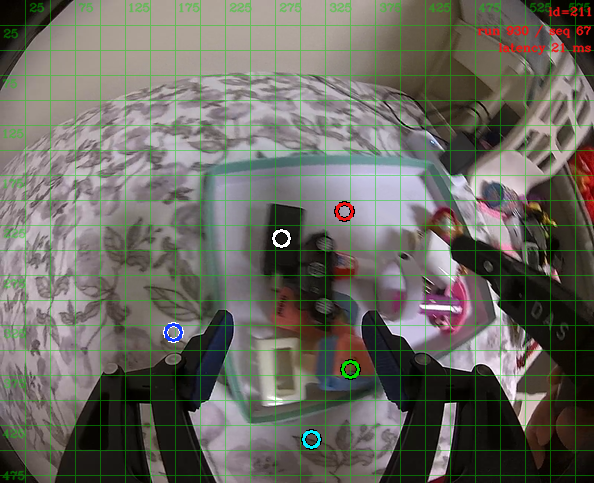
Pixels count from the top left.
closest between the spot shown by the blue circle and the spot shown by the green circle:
the spot shown by the green circle
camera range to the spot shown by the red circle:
23.7 cm
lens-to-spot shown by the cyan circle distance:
15.2 cm
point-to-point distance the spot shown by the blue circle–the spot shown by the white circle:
12.5 cm
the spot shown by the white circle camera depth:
17.3 cm
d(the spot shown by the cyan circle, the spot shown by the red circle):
22.8 cm
